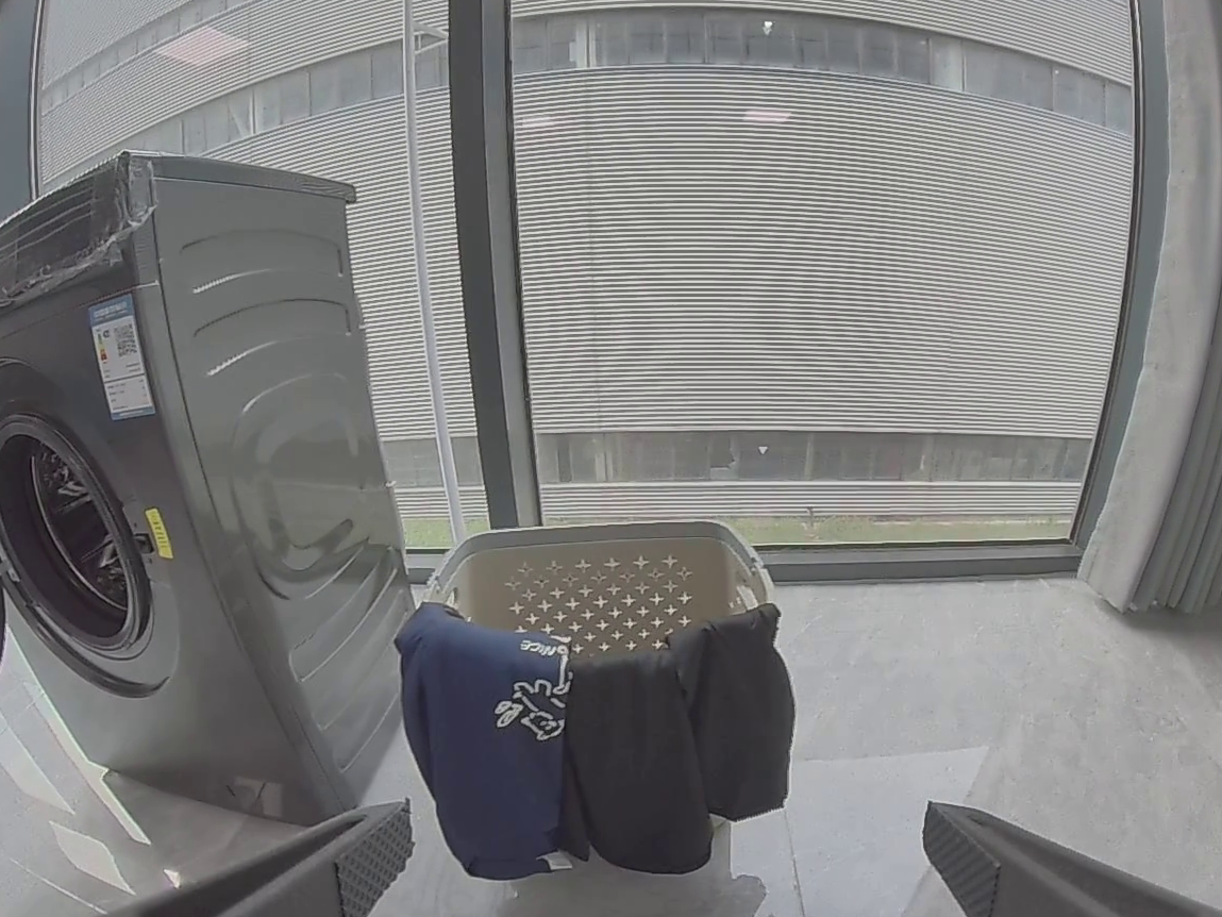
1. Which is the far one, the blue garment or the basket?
The basket, it's more distant.
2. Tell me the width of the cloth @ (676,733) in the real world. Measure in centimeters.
Close to 24.0 centimeters.
